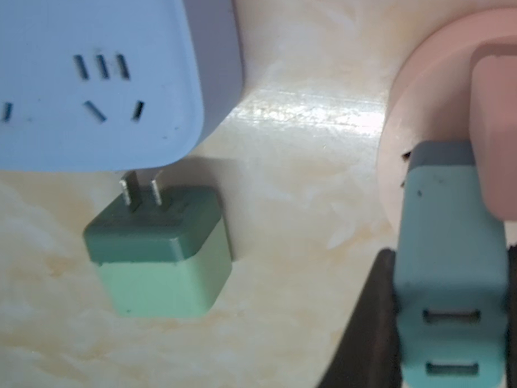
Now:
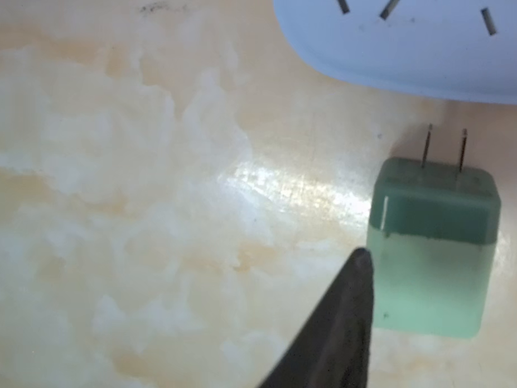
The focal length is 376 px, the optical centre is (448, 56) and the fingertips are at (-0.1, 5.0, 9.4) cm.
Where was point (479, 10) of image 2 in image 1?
[83, 103]
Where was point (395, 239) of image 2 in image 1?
[108, 266]
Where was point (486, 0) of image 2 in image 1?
[84, 95]
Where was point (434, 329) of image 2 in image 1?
[169, 314]
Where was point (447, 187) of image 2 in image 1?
[144, 222]
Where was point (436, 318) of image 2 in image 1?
[167, 307]
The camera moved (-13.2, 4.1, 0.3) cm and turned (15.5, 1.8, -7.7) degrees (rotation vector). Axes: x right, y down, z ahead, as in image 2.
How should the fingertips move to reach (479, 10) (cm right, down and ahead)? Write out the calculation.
Same point in image 1: (83, 103)
Lens distortion: small
Corrected for the turn = (83, 103) rotated by (-15.5, -1.8, 7.7) degrees = (27, 159)
Parallax in x = 27 - 479 = -452 px
Pixels from centre = 27 - 448 = -421 px
Depth = (focal length * move right - pixels from centre * move ahead) / parallax = (376 * (-13.2) - (-421) * 0.3) / (-452) = (-4963.2 - (-126.3)) / (-452) = -4836.9 / (-452) = 10.7 cm
Right of the camera = (x - centre x) * depth / focal length = (479 - 448) * 10.7 / 376 = 0.9 cm
Down from the camera = (y - centre y) * depth / focal length = (10 - 56) * 10.7 / 376 = -1.3 cm
Offset = (right, down, depth) - fingertips = (0.9, -1.3, 10.7) - (-0.1, 5.0, 9.4) = (1.0, -6.3, 1.3) cm
Would closing now pinch that exact spot? no
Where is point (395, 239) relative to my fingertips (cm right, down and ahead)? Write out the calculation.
Same point in image 1: (108, 266)
Lens distortion: small
Corrected for the turn = (108, 266) rotated by (-15.5, -1.8, 7.7) degrees = (-29, 372)
Parallax in x = -29 - 395 = -424 px
Pixels from centre = -29 - 448 = -477 px
Depth = (focal length * move right - pixels from centre * move ahead) / parallax = (376 * (-13.2) - (-477) * 0.3) / (-424) = (-4963.2 - (-143.1)) / (-424) = -4820.1 / (-424) = 11.4 cm
Right of the camera ≈ -1.6 cm
Down from the camera ≈ 5.2 cm
Offset = (right, down, depth) - fingertips = (-1.6, 5.2, 11.4) - (-0.1, 5.0, 9.4) = (-1.5, 0.2, 2.0) cm
Would closing now pinch that exact spot? no
